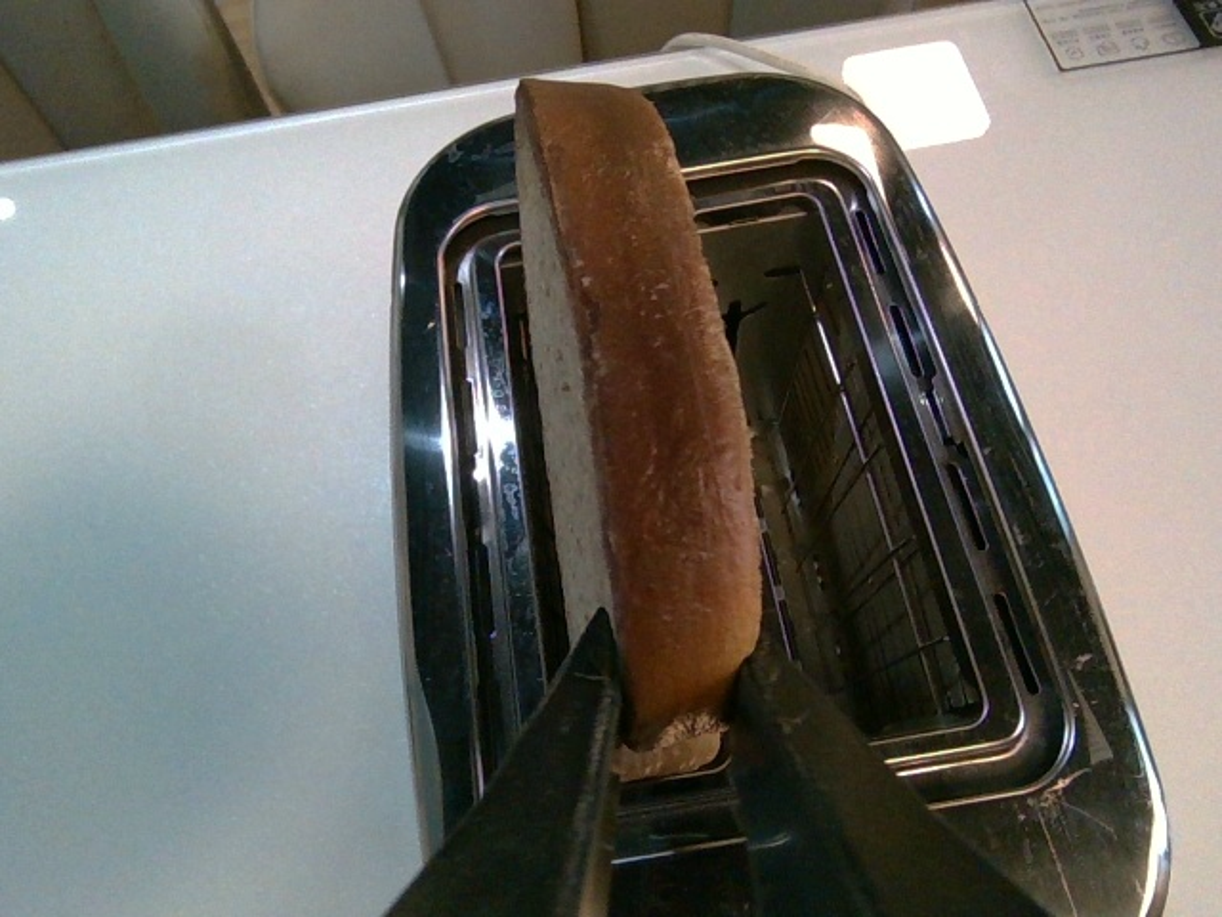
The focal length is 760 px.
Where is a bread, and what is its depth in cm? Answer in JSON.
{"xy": [646, 444], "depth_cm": 8.2}
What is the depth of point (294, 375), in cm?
42.3
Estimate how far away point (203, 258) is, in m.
0.462
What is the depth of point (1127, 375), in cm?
39.3
